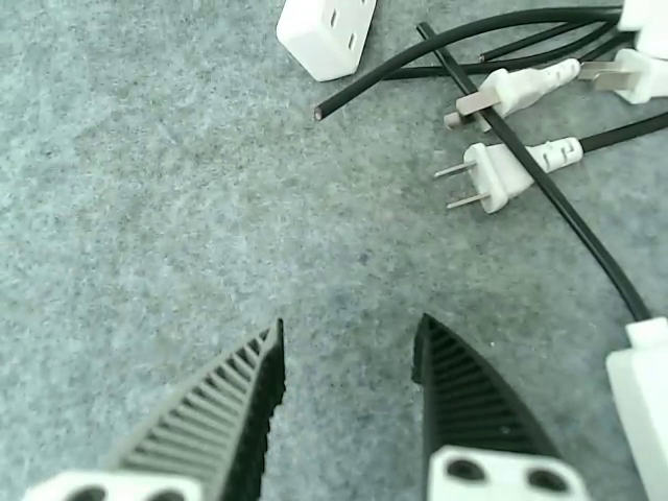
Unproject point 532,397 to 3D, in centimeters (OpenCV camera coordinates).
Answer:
(7.0, 5.0, 15.9)

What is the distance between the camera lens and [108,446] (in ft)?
0.535

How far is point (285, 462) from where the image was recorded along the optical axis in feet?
0.529

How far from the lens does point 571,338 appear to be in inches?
6.32

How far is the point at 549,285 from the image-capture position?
0.162 metres

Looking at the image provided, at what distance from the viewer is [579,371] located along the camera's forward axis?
0.159 metres

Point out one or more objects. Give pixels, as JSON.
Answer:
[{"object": "black cord", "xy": [564, 214]}]

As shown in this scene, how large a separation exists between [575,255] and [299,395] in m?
0.106

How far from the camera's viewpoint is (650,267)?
15.9cm

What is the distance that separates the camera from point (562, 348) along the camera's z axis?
0.160 m

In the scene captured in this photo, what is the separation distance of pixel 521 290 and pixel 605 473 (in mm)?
66

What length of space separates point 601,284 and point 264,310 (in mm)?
115

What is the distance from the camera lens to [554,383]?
0.159 metres

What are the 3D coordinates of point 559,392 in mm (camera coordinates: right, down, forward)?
(79, 49, 159)

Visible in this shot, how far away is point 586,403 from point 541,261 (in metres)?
0.049
